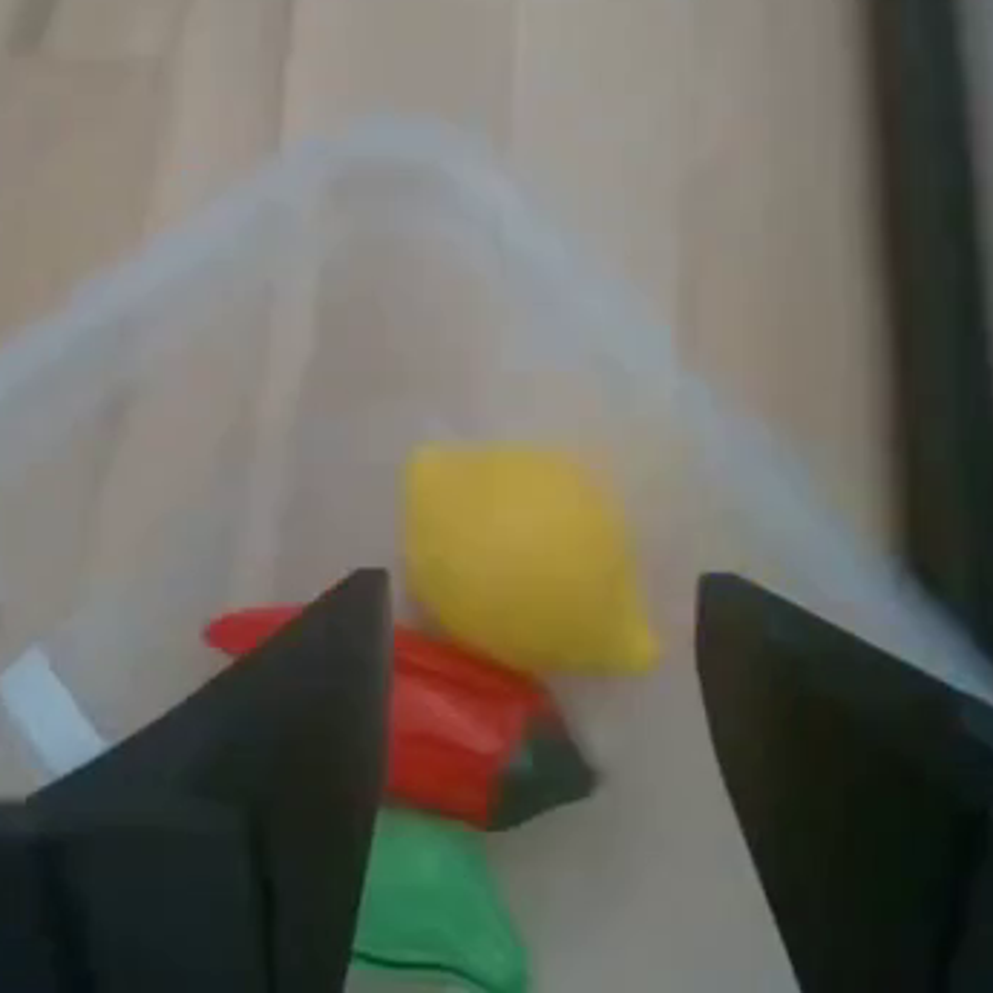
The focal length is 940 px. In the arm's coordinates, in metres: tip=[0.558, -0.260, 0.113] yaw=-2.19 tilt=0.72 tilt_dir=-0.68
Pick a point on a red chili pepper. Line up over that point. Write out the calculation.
Red chili pepper: pixel (487, 764)
Where the gripper would land: (465, 707)
Error right in the image: about 0.005 m
Error up in the image: about -0.012 m
Image right, in the arm's axes = (cos(yaw), sin(yaw)) = (cos(-2.19), sin(-2.19)) = (-0.580, -0.814)
Image up, in the arm's axes = (-sin(yaw), cos(yaw)) = (0.814, -0.580)
Move = error right * image right + error up * image up = 0.005 * (-0.580, -0.814) + (-0.012) * (0.814, -0.580) = (-0.013, 0.003) m
Target = tip + move = (0.558, -0.260) + (-0.013, 0.003) = (0.545, -0.257) m
Distance to move = sqrt((-0.013)^2 + 0.003^2) = 0.013 m
Lined up already (within 0.02 m)? 0.013 < 0.02, so yes
